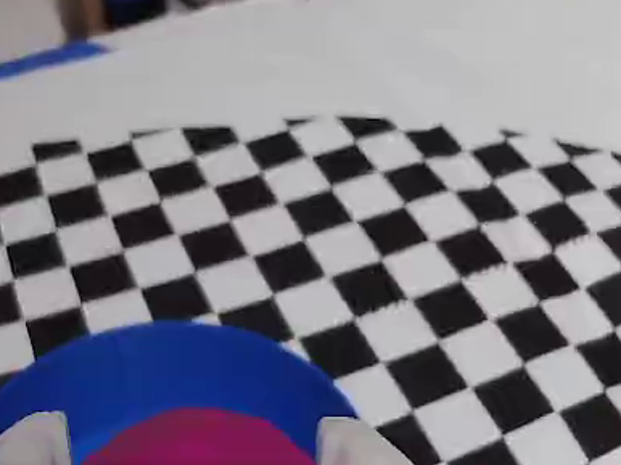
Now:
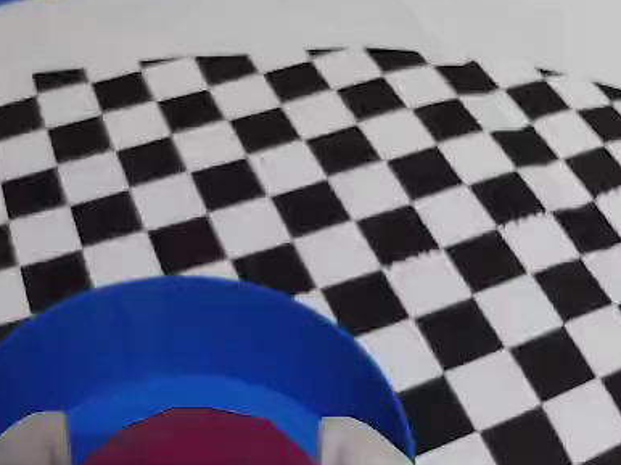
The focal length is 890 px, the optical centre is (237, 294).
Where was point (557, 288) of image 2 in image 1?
[517, 332]
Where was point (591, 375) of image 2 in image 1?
[549, 409]
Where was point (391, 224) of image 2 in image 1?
[363, 279]
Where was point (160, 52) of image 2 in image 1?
[148, 123]
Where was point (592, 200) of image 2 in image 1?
[551, 251]
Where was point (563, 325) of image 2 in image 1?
[523, 365]
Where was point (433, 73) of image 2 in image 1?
[402, 138]
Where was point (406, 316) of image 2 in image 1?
[377, 361]
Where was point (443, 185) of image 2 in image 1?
[411, 242]
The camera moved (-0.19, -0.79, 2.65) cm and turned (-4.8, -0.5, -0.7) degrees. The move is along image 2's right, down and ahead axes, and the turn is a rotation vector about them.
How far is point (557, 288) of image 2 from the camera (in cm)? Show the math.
Same point in image 1: (517, 332)
Lens distortion: too large to triangulate
Estimated depth ≈ 25.2 cm
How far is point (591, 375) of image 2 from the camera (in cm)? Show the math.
Same point in image 1: (549, 409)
Lens distortion: too large to triangulate
Estimated depth ≈ 23.2 cm
